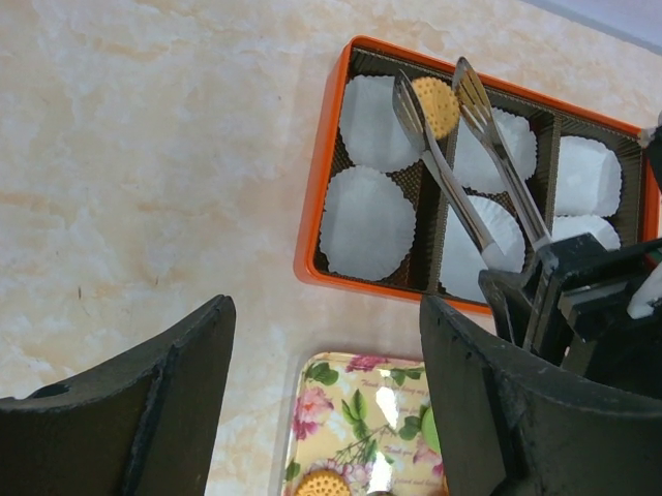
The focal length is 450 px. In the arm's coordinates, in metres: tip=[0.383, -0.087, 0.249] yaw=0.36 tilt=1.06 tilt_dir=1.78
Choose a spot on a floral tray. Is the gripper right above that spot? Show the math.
Floral tray: at (362, 393)
Spot straight below the gripper: (252, 318)
Gap right in the image: about 0.094 m
Gap up in the image: about -0.061 m
Image right, in the arm's axes = (cos(yaw), sin(yaw)) = (cos(0.36), sin(0.36)) = (0.936, 0.352)
Image up, in the arm's axes = (-sin(yaw), cos(yaw)) = (-0.352, 0.936)
Move = gap right * image right + gap up * image up = 0.094 * (0.936, 0.352) + (-0.061) * (-0.352, 0.936) = (0.109, -0.024) m
Target = tip + move = (0.383, -0.087) + (0.109, -0.024) = (0.492, -0.111) m
Length of the move = sqrt(0.109^2 + (-0.024)^2) = 0.112 m
Lined up (within 0.02 m)? 0.112 >= 0.02, so no
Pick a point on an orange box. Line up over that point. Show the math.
Orange box: at (572, 119)
Spot straight below the gripper: (252, 318)
Gap right in the image: about 0.285 m
Gap up in the image: about 0.187 m
Image right, in the arm's axes = (cos(yaw), sin(yaw)) = (cos(0.36), sin(0.36)) = (0.936, 0.352)
Image up, in the arm's axes = (-sin(yaw), cos(yaw)) = (-0.352, 0.936)
Move = gap right * image right + gap up * image up = 0.285 * (0.936, 0.352) + 0.187 * (-0.352, 0.936) = (0.201, 0.275) m
Target = tip + move = (0.383, -0.087) + (0.201, 0.275) = (0.584, 0.188) m
Length of the move = sqrt(0.201^2 + 0.275^2) = 0.341 m
Already lined up (within 0.02 m)? 0.341 >= 0.02, so no
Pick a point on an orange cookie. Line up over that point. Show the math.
Orange cookie: at (439, 100)
Spot straight below the gripper: (252, 318)
Gap right in the image: about 0.126 m
Gap up in the image: about 0.164 m
Image right, in the arm's axes = (cos(yaw), sin(yaw)) = (cos(0.36), sin(0.36)) = (0.936, 0.352)
Image up, in the arm's axes = (-sin(yaw), cos(yaw)) = (-0.352, 0.936)
Move = gap right * image right + gap up * image up = 0.126 * (0.936, 0.352) + 0.164 * (-0.352, 0.936) = (0.060, 0.198) m
Target = tip + move = (0.383, -0.087) + (0.060, 0.198) = (0.443, 0.111) m
Length of the move = sqrt(0.060^2 + 0.198^2) = 0.207 m
Already lined up (within 0.02 m)? 0.207 >= 0.02, so no
